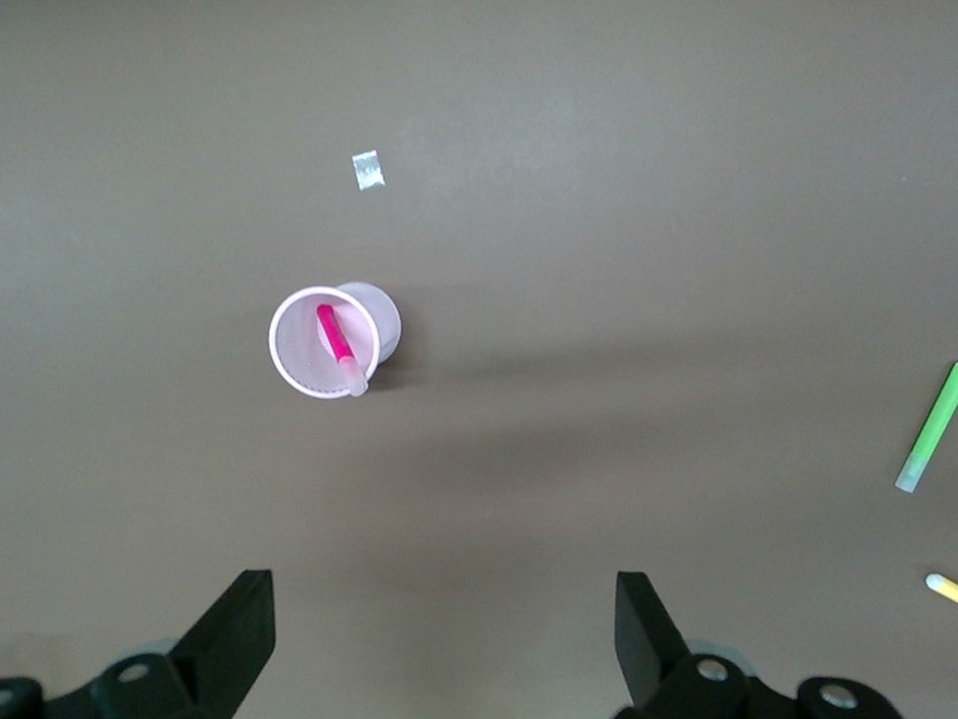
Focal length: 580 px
Before approaching the pink marker, the arm must first move 11.2 cm left and 4.8 cm up.
Counting only the direction the gripper points, the pink marker is ahead of the jaw tips by 33.6 cm.
